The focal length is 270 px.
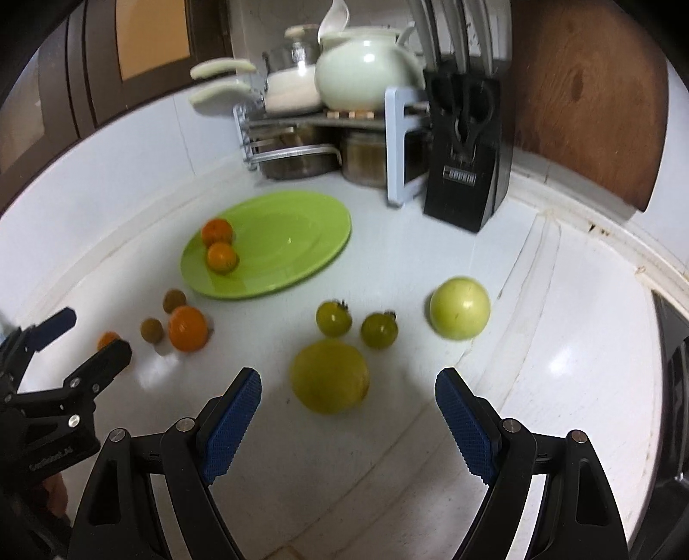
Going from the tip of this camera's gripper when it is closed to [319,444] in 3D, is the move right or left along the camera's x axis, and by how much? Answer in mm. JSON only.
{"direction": "left", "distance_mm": 20}

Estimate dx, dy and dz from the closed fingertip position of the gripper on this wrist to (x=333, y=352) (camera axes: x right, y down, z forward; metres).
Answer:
(-0.010, -0.003, 0.027)

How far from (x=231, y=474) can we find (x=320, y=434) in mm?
71

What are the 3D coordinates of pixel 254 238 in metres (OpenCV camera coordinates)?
(-0.122, -0.074, 0.324)

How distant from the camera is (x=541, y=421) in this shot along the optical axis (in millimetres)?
143

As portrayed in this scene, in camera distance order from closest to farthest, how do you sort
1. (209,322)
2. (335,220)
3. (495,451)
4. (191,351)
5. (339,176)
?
(495,451)
(191,351)
(209,322)
(335,220)
(339,176)

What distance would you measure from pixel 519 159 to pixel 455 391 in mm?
443

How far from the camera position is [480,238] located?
11.74 inches

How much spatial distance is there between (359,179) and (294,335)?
0.988 feet

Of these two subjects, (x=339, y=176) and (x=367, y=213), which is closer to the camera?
(x=367, y=213)

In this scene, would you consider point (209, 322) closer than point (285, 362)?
No

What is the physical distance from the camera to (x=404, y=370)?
0.190 meters

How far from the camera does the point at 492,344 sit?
19.6 centimetres

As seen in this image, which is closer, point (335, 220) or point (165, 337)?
point (165, 337)

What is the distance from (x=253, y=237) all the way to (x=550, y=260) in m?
0.386

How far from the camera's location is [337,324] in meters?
0.201

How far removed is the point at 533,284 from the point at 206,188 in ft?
2.018

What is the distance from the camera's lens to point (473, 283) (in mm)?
186

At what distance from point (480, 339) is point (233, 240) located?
1.021 feet

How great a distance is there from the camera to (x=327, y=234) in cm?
29.7

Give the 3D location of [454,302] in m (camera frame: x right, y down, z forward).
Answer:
(0.077, 0.005, 0.181)

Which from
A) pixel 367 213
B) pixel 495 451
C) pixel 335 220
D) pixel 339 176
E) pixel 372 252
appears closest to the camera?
pixel 495 451

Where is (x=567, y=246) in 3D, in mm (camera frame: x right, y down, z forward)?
(315, -71, 281)

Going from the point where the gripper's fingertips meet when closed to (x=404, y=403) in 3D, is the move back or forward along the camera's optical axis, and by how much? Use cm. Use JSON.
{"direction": "forward", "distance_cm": 4.2}

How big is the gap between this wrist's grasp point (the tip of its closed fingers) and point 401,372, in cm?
7.4

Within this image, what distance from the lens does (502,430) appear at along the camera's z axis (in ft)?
0.219

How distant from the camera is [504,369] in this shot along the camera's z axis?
178 millimetres
